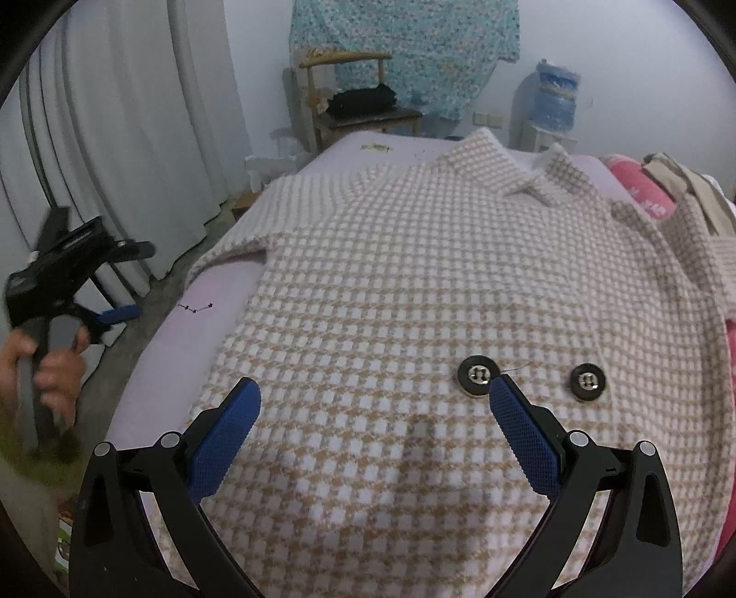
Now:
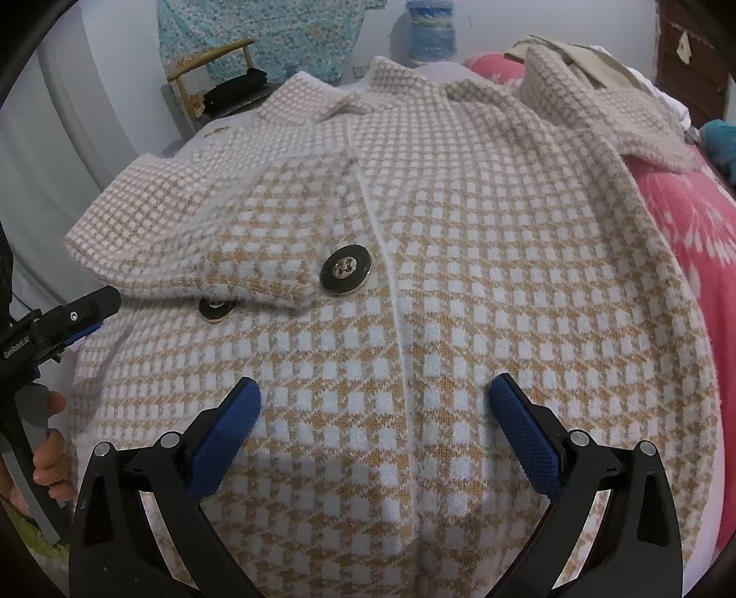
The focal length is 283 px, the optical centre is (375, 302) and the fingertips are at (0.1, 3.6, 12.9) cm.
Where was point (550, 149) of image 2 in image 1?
[686, 305]
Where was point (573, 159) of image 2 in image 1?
[697, 319]
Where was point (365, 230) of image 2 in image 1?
[594, 351]
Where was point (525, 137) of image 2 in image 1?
[672, 287]
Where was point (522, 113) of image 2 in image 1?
[673, 264]
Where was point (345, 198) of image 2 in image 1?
[573, 312]
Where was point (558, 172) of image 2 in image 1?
[687, 328]
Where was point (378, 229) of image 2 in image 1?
[599, 352]
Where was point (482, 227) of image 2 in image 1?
[645, 362]
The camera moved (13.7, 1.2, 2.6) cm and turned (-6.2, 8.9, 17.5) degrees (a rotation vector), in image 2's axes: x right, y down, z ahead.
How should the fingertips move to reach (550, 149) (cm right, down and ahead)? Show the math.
Same point in image 1: (686, 305)
Lens distortion: too large to triangulate
Depth by eye ≈ 16.1 cm
Right of the camera ≈ 13.3 cm
Down from the camera ≈ -11.7 cm
From the fingertips = (right, down, depth) − fingertips = (13.3, -11.7, 16.1) − (0.1, 3.6, 12.9) = (13.2, -15.3, 3.2) cm
Is that point where the fingertips would close? no
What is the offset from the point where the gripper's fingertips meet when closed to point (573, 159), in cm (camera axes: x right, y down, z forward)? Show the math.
Same point in image 1: (697, 319)
Lens distortion: too large to triangulate
Depth by eye ≈ 14.7 cm
Right of the camera ≈ 14.3 cm
Down from the camera ≈ -10.4 cm
From the fingertips = (right, down, depth) − fingertips = (14.3, -10.4, 14.7) − (0.1, 3.6, 12.9) = (14.2, -14.0, 1.8) cm
Is that point where the fingertips would close? no
